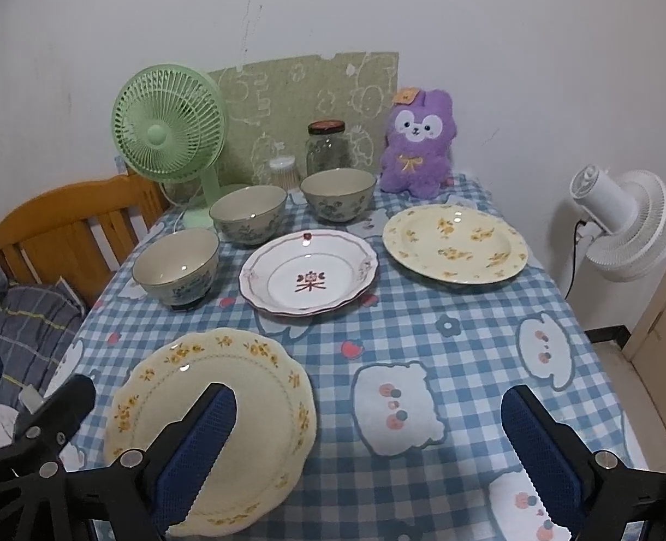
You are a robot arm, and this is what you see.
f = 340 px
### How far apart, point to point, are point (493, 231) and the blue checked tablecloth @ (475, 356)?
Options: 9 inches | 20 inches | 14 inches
9 inches

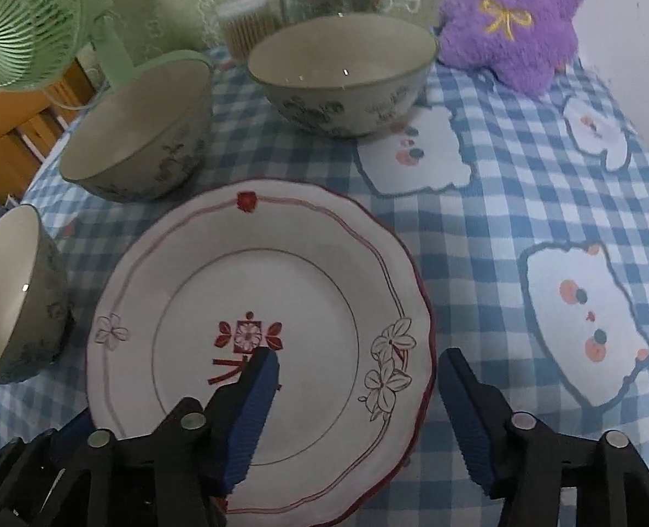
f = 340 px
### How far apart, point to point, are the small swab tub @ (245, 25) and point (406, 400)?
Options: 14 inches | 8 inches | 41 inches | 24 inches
14 inches

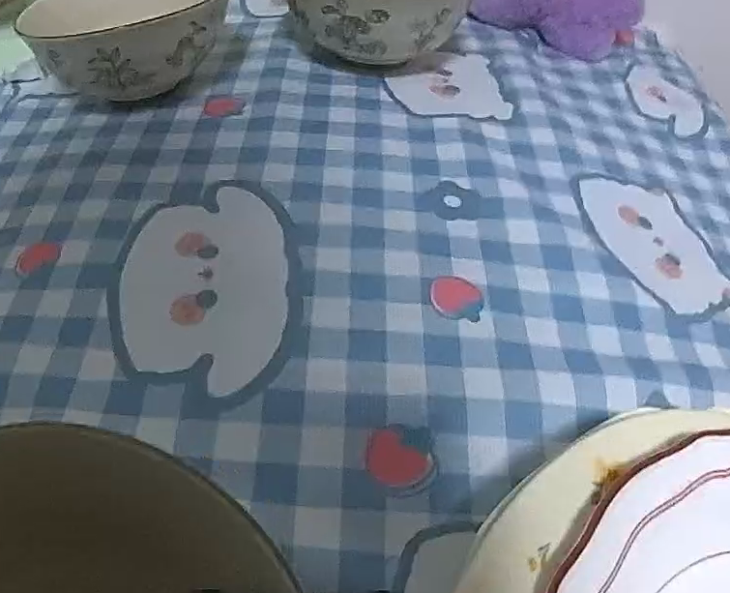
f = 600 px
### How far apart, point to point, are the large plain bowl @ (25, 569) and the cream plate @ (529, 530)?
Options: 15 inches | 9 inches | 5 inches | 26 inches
5 inches

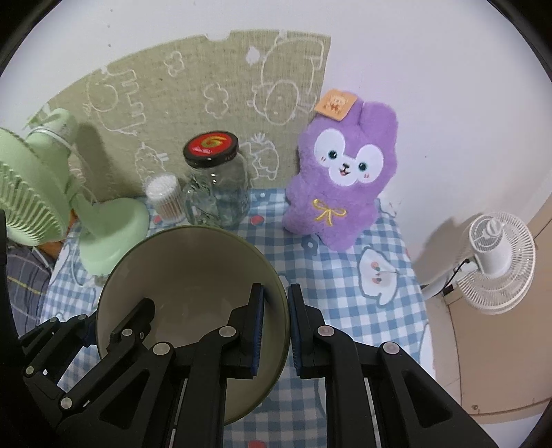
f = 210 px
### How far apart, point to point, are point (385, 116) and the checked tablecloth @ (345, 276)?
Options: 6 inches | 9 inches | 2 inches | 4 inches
9 inches

